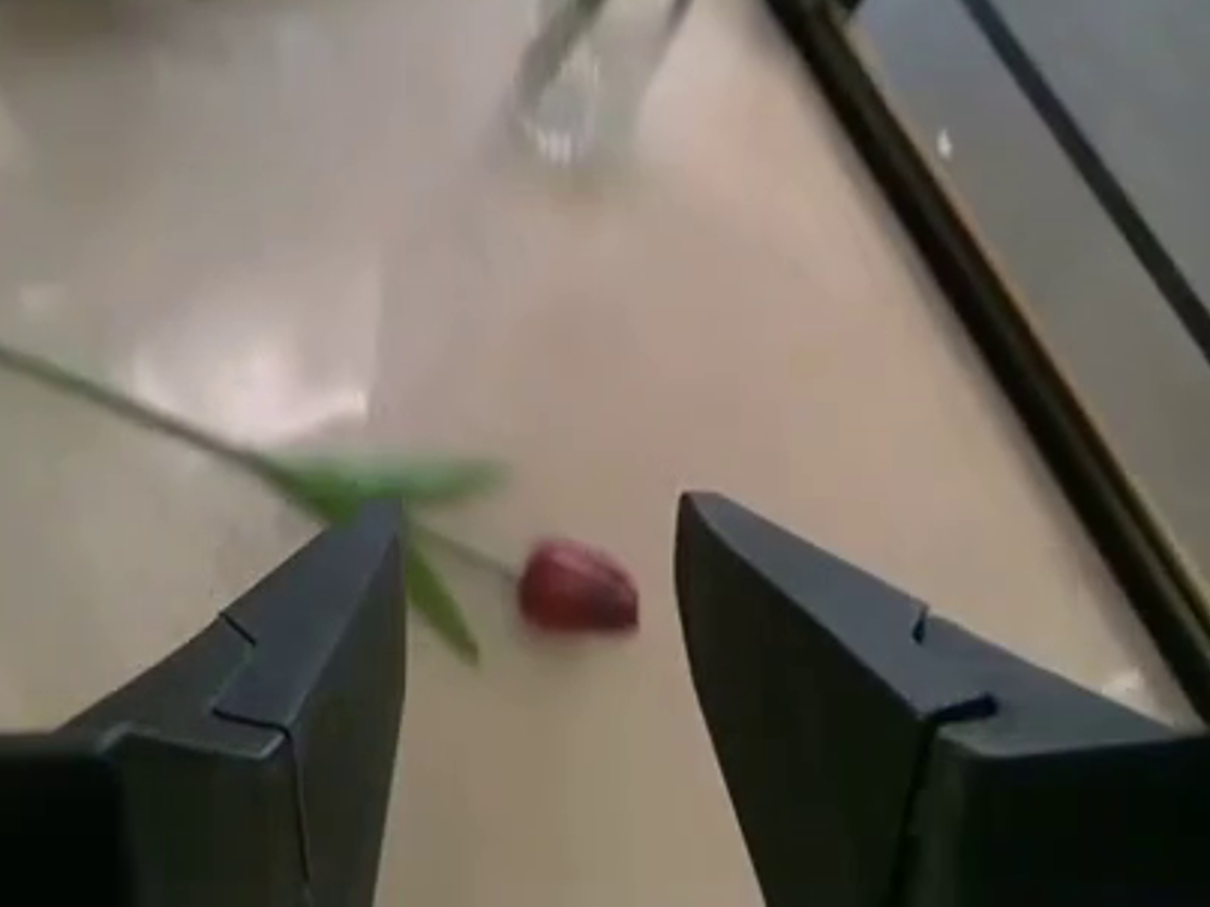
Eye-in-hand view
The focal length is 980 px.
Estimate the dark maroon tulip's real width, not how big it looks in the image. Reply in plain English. 42 mm, roughly.
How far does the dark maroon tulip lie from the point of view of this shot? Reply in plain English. 366 mm, roughly.
